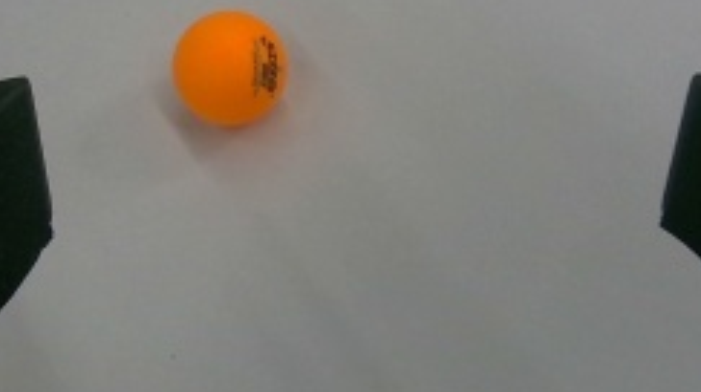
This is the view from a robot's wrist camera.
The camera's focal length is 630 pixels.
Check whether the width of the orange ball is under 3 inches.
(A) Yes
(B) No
(A)
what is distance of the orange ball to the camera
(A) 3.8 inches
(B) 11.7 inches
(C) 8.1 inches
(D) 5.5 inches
(C)
